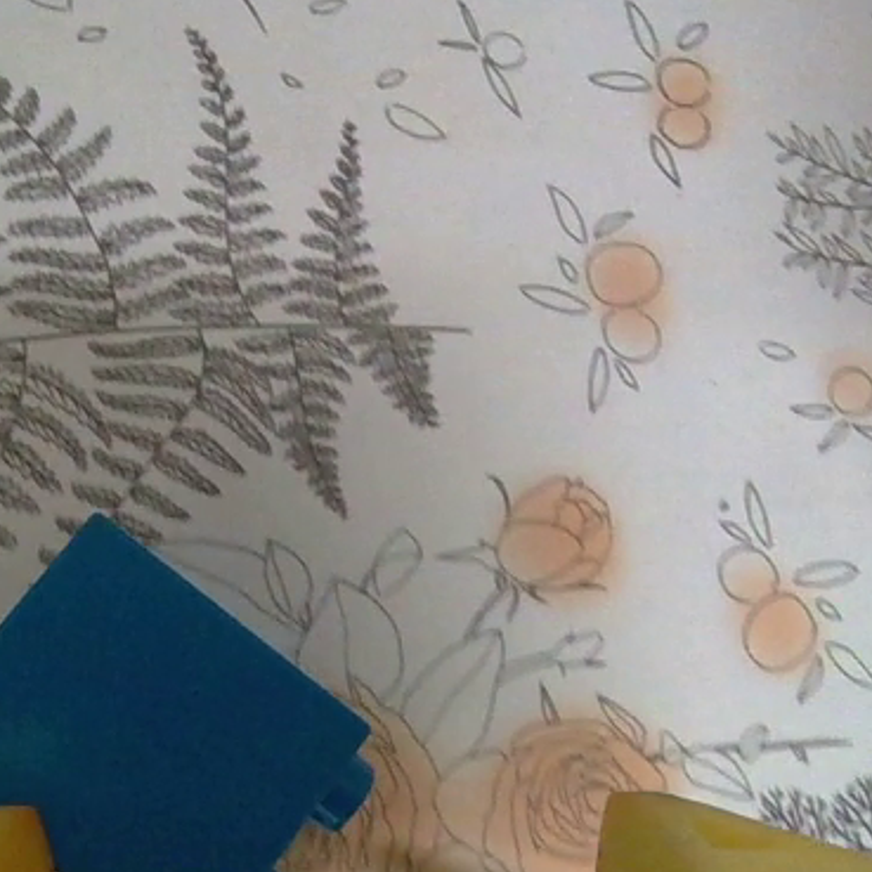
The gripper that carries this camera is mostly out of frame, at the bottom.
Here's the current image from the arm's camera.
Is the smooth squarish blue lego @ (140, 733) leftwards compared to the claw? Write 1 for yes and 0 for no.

1

